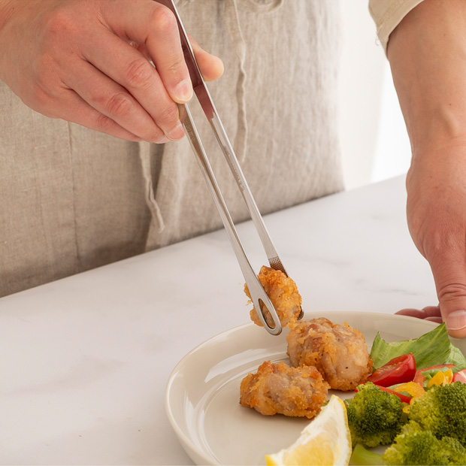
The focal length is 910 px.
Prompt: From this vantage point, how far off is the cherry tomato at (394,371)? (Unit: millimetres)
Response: Around 577 millimetres

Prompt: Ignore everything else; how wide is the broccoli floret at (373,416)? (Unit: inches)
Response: Around 1.4 inches

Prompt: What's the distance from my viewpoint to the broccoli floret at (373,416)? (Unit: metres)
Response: Around 0.515 metres

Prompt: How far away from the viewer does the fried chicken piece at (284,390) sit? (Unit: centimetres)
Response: Around 55.3 centimetres

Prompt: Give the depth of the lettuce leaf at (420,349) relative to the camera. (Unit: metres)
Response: Around 0.597 metres

